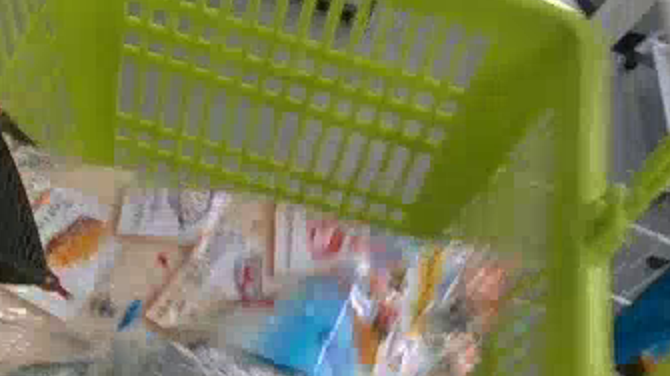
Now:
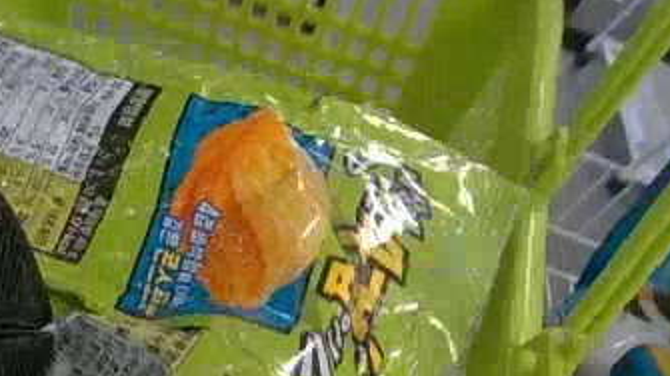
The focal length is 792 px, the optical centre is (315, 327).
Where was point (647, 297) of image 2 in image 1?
out of view
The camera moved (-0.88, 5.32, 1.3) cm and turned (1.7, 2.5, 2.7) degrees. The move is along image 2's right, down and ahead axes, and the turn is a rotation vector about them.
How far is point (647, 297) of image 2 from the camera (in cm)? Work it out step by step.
In image 1: out of view, so can't triangulate
Estimated depth ≈ 45.7 cm
